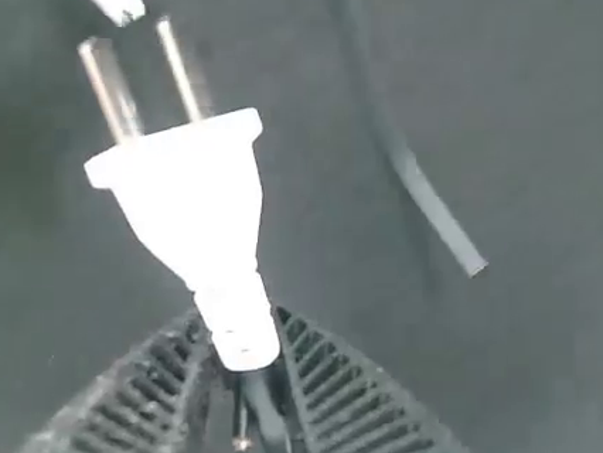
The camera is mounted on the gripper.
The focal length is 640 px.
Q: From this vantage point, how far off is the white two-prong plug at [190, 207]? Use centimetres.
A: 11.0 centimetres.
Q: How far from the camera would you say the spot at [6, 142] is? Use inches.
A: 8.7 inches.
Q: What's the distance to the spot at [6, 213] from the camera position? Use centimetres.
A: 22.2 centimetres.
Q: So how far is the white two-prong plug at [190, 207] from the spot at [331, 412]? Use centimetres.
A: 4.2 centimetres.
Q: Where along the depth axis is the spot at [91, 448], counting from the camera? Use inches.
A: 3.5 inches.
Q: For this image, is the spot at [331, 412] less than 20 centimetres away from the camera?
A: Yes.
